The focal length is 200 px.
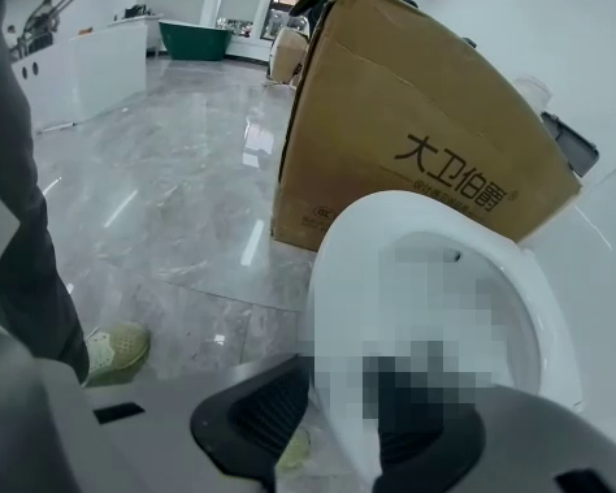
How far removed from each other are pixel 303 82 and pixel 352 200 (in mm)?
291

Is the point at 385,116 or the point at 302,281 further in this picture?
the point at 302,281

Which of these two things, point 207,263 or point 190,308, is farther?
point 207,263

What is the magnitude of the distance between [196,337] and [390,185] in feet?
1.98

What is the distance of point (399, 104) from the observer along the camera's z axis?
305 mm

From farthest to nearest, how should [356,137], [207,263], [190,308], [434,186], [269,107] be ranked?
[269,107]
[207,263]
[190,308]
[434,186]
[356,137]

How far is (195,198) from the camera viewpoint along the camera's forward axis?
2.279 feet

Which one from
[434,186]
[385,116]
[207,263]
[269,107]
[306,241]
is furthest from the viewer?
[269,107]

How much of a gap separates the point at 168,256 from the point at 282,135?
96.6 centimetres

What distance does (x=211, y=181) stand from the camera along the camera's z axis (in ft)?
2.52

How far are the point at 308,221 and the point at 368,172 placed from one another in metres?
0.22

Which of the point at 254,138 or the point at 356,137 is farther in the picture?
the point at 254,138

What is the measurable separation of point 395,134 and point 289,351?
1.864 feet

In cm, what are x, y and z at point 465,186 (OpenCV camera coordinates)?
(39.2, -16.1, 39.3)

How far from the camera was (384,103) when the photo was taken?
0.31m

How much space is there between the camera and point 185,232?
600 mm

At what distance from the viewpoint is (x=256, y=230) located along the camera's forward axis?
2.207 ft

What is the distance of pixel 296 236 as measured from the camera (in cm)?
62.7

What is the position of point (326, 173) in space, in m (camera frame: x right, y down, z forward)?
(0.041, -0.172, 0.450)

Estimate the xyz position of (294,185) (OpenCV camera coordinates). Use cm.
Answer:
(-3.6, -15.3, 48.8)

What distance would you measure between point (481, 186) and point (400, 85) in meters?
0.33

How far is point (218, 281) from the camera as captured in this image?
0.54 meters

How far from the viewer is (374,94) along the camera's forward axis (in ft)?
0.99
